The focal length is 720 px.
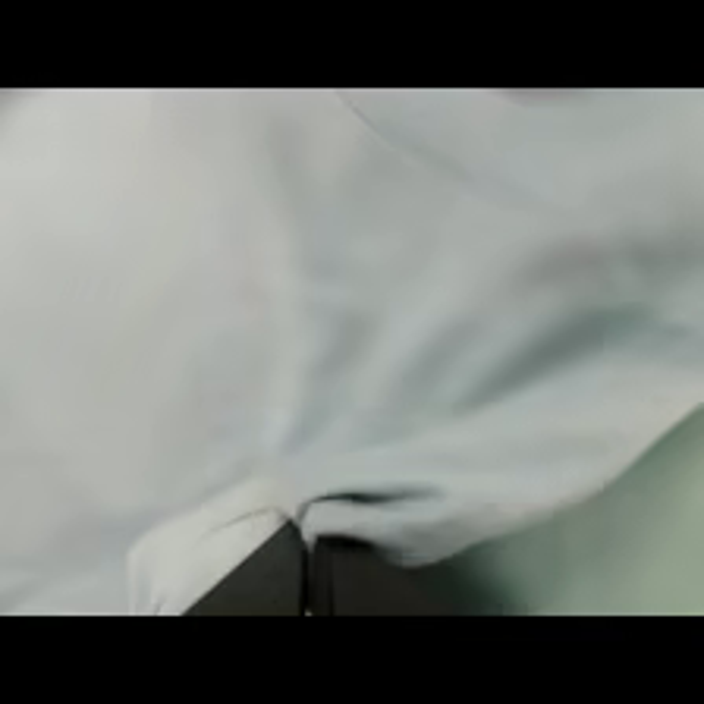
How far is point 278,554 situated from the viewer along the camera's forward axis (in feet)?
0.529

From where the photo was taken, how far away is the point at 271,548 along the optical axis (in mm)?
165

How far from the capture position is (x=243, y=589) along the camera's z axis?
142 mm

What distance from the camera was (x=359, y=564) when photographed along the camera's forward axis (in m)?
0.155

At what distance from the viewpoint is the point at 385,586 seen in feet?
0.472
